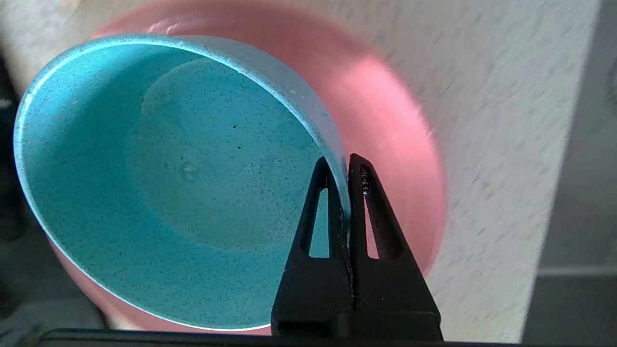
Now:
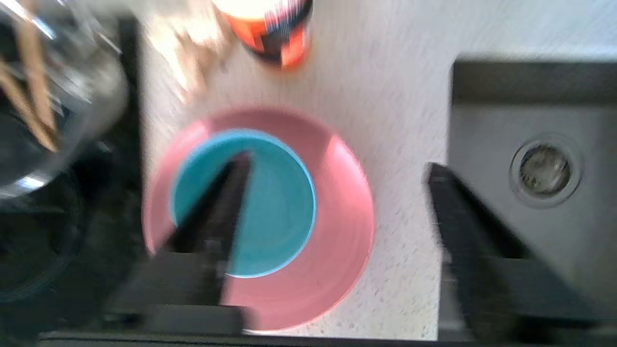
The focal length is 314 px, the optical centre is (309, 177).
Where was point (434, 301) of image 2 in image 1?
[519, 301]
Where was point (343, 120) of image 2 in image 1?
[382, 7]
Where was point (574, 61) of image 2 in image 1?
out of view
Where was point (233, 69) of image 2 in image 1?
out of view
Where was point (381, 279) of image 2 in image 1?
[440, 277]
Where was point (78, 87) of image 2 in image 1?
out of view
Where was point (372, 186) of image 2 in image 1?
[434, 137]
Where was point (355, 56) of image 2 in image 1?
out of view
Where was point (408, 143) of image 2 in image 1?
[509, 49]
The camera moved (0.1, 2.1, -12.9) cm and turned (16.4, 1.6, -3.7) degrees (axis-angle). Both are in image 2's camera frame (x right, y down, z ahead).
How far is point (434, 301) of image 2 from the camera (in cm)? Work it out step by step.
Same point in image 1: (519, 301)
Lens distortion: small
Without the rotation = (519, 301) rotated by (-16.4, -1.6, 3.7) degrees = (531, 434)
Disparity in y = 434 - 301 = 133 px
Pixels from centre = 434 - 177 = 257 px
Depth = (focal length * move down - pixels from centre * move ahead) / disparity = (314 * 2.1 - 257 * (-12.9)) / 133 = (659.4 - (-3315.3)) / 133 = 3974.7 / 133 = 29.9 cm
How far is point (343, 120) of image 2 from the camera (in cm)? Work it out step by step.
Same point in image 1: (382, 7)
Lens distortion: small
Without the rotation = (382, 7) rotated by (-16.4, -1.6, 3.7) degrees = (373, 115)
Disparity in x = 373 - 343 = 30 px
Pixels from centre = 373 - 309 = 64 px
Depth = (focal length * move right - pixels from centre * move ahead) / disparity = (314 * 0.1 - 64 * (-12.9)) / 30 = (31.4 - (-825.6)) / 30 = 857 / 30 = 28.6 cm
